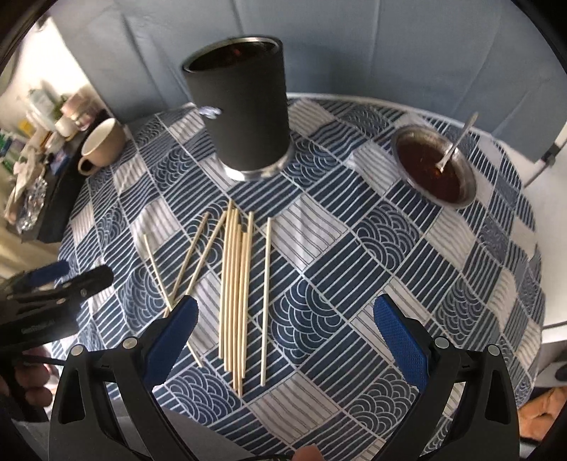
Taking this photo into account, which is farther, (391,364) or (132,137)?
(132,137)

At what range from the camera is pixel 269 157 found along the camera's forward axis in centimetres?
26.6

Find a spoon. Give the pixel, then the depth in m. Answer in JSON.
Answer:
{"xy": [452, 149], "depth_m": 0.241}

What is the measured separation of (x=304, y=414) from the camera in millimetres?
178

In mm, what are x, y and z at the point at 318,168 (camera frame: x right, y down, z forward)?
(49, -91, 286)

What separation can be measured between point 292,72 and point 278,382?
44.9cm

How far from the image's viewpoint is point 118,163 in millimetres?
335

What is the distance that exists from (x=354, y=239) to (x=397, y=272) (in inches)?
2.58

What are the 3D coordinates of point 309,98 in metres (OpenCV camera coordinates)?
(0.048, -0.253, 0.342)

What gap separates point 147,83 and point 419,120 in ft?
1.779

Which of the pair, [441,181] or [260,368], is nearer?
[260,368]

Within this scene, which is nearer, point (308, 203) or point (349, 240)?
point (349, 240)

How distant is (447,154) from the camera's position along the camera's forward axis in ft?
0.810

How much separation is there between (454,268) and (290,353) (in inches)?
9.14

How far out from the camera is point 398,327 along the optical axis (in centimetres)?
8.1

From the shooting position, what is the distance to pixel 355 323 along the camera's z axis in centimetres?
21.2

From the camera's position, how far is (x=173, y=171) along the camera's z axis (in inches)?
12.10

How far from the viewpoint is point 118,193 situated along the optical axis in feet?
1.001
